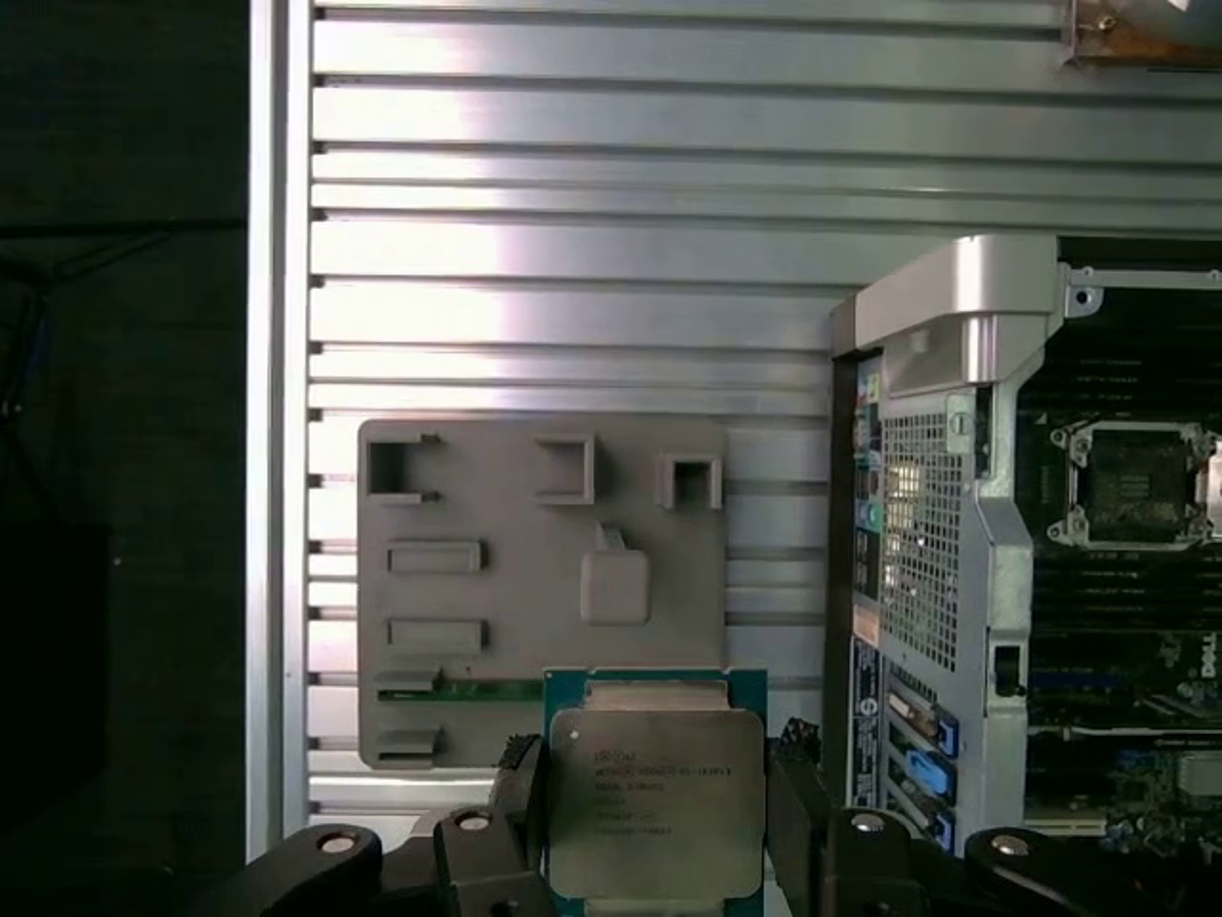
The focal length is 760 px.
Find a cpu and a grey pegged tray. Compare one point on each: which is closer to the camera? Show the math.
Cpu: at (638, 799), depth ≈ 14.8 cm
Grey pegged tray: at (545, 554), depth ≈ 44.9 cm
Comparison: 14.8 < 44.9
Closer: cpu
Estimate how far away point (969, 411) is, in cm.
30.6
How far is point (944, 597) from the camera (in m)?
0.33
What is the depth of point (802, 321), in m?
0.46
